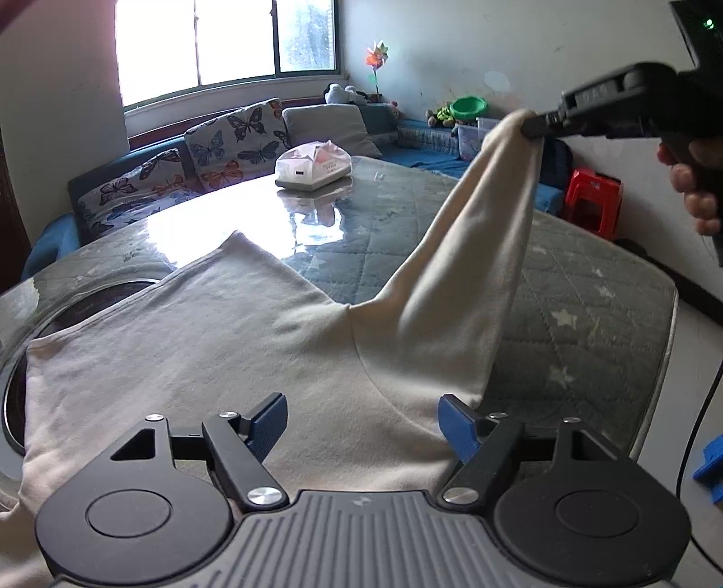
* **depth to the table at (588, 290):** 0.279 m.
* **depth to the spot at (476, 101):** 1.820 m.
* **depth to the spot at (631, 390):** 0.181 m.
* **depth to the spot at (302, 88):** 2.423 m.
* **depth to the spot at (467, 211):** 0.208 m.
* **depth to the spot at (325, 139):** 1.888 m.
